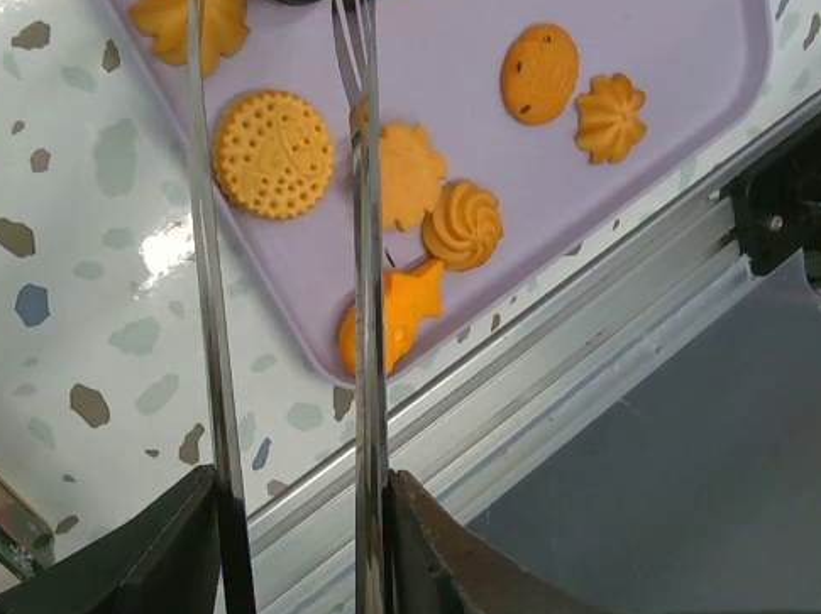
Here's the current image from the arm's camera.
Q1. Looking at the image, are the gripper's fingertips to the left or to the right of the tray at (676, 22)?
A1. left

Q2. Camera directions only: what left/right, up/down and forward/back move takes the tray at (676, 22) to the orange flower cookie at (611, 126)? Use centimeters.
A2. 3.8 centimeters left / 5.7 centimeters down / 1.1 centimeters back

